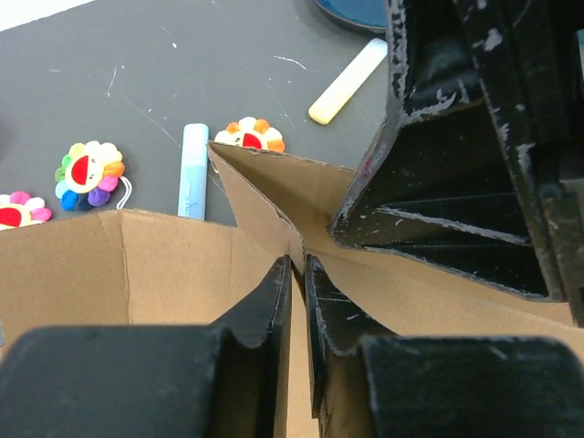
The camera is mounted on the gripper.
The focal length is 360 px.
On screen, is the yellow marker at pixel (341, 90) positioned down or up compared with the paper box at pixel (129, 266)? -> up
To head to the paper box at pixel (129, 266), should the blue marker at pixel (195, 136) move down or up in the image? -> down
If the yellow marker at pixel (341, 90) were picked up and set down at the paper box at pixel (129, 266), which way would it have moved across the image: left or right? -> left
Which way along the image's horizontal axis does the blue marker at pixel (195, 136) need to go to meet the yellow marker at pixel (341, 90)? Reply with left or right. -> right
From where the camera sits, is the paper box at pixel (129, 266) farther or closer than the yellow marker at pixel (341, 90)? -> closer
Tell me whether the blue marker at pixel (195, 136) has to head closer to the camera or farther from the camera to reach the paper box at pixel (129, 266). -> closer
